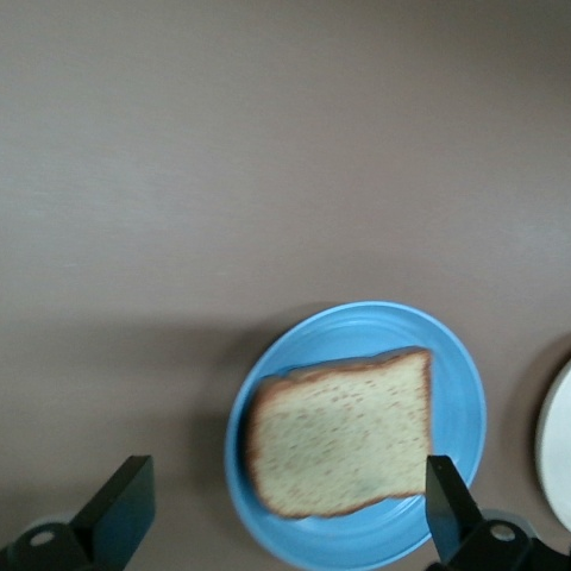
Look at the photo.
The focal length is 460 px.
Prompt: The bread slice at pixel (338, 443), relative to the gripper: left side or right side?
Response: Right

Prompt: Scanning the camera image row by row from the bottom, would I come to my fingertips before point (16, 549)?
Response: No

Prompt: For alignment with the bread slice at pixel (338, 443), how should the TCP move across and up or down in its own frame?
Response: Right 2.3 cm; down 6.0 cm

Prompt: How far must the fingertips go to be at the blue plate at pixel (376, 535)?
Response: 23.6 cm

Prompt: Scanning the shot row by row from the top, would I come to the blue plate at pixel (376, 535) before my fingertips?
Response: No

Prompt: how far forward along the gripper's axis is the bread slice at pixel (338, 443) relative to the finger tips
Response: 15.8 cm

